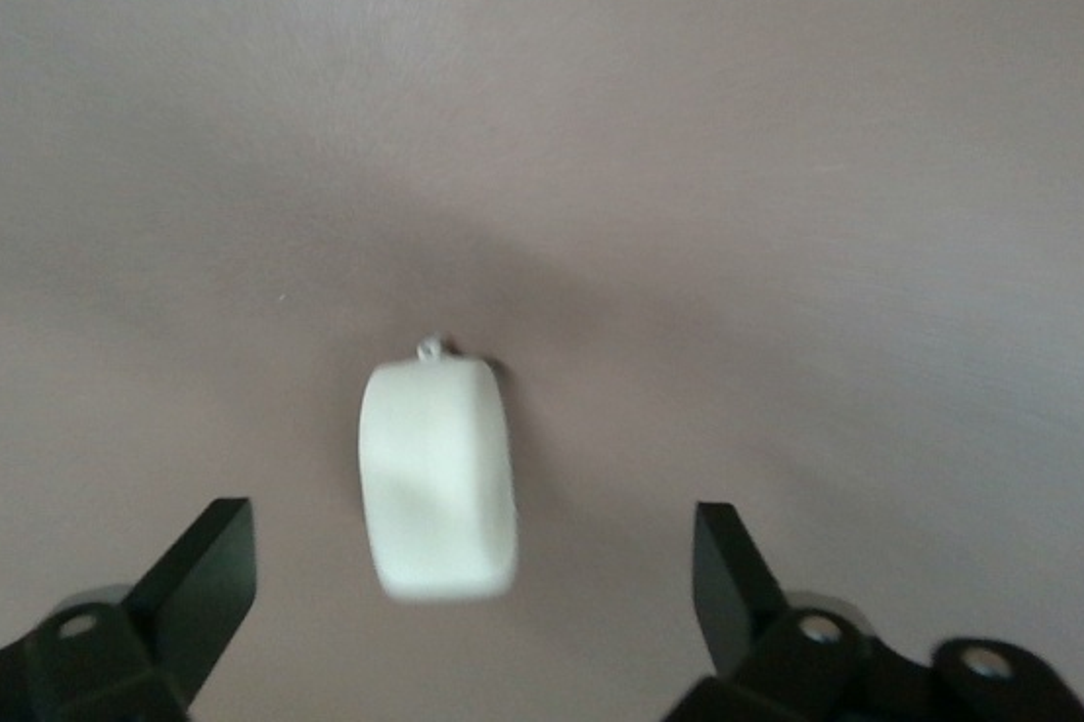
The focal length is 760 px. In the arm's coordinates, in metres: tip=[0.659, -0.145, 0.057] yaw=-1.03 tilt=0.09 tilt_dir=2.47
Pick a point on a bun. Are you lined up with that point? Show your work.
Bun: pixel (439, 478)
Where the gripper would land: (485, 506)
Error right in the image: about -0.011 m
Error up in the image: about 0.008 m
Image right, in the arm's axes = (cos(yaw), sin(yaw)) = (cos(-1.03), sin(-1.03)) = (0.515, -0.857)
Image up, in the arm's axes = (-sin(yaw), cos(yaw)) = (0.857, 0.515)
Move = error right * image right + error up * image up = -0.011 * (0.515, -0.857) + 0.008 * (0.857, 0.515) = (0.001, 0.014) m
Target = tip + move = (0.659, -0.145) + (0.001, 0.014) = (0.660, -0.131) m
Distance to move = sqrt(0.001^2 + 0.014^2) = 0.014 m
Lined up (within 0.02 m)? 0.014 < 0.02, so yes
